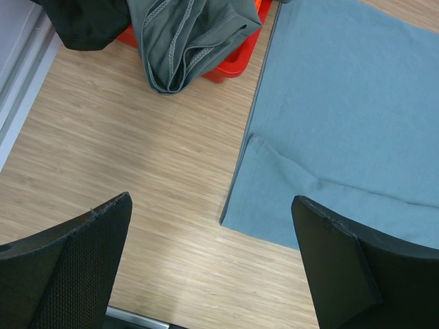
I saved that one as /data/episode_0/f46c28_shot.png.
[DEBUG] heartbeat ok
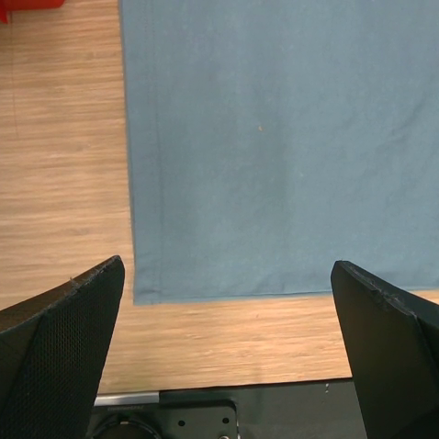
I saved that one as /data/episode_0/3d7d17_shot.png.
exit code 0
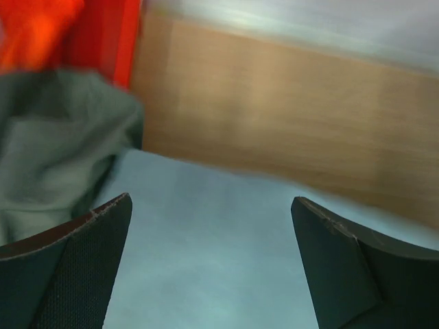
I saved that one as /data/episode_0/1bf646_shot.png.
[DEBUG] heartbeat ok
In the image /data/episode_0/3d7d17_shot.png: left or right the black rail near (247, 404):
right
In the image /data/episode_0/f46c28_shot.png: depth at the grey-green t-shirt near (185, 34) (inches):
10.5
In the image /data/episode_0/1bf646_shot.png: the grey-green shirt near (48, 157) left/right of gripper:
left
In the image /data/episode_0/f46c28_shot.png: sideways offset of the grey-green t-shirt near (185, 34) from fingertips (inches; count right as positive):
-1.2
